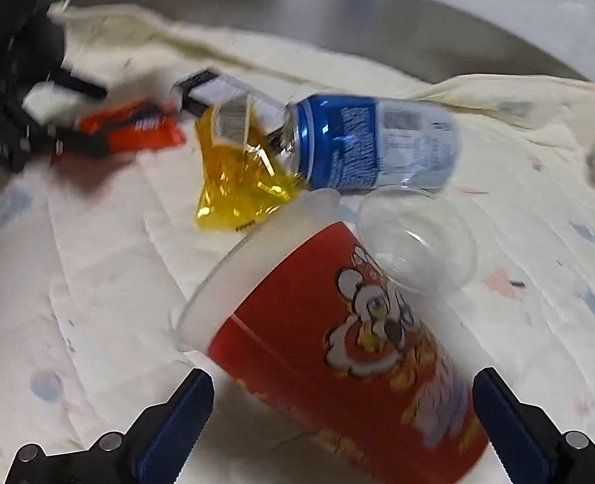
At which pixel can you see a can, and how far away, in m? (374, 143), 0.19 metres
